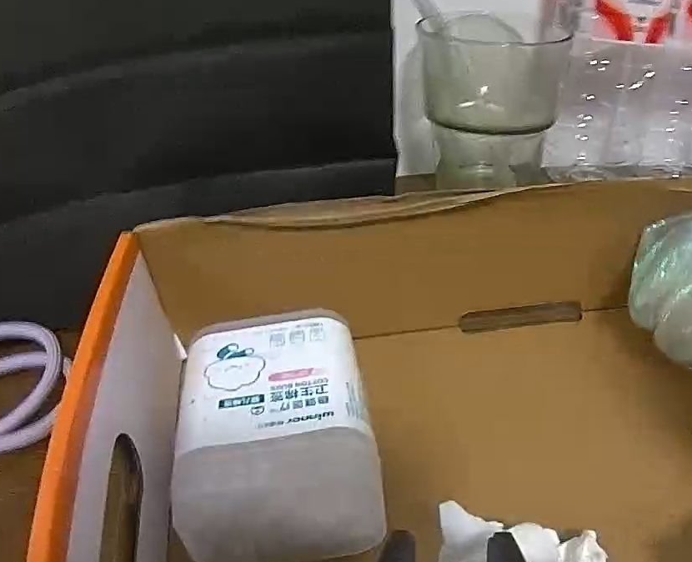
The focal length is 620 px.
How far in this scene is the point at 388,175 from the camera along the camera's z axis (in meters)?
0.285

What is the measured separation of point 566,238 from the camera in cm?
24.8

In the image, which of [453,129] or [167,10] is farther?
[453,129]

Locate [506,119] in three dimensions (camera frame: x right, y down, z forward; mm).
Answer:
(84, -91, 327)

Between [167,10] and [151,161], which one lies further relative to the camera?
[151,161]

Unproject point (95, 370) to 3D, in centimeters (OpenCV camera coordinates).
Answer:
(-7.7, 2.4, 17.7)

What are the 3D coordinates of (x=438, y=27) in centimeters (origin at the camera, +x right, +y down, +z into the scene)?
(4.9, -15.1, 34.5)

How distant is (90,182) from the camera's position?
0.272 meters

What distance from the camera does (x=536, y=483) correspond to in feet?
0.670

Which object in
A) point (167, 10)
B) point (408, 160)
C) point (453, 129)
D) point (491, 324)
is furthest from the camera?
point (408, 160)

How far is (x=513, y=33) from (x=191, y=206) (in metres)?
0.212

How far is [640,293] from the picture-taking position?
0.810 ft

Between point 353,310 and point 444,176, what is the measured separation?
0.140 metres

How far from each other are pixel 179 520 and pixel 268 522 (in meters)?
0.027

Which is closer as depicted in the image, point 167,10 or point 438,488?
point 438,488

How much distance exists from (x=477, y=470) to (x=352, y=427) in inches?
2.30

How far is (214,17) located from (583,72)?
0.206 metres

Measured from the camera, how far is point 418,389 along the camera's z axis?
0.804 feet

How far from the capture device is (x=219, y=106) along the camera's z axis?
0.855ft

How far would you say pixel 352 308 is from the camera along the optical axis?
0.258m

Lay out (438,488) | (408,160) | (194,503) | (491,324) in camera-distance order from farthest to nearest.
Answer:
(408,160) → (491,324) → (438,488) → (194,503)

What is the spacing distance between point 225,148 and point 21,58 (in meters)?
0.106

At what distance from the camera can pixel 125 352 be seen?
203mm
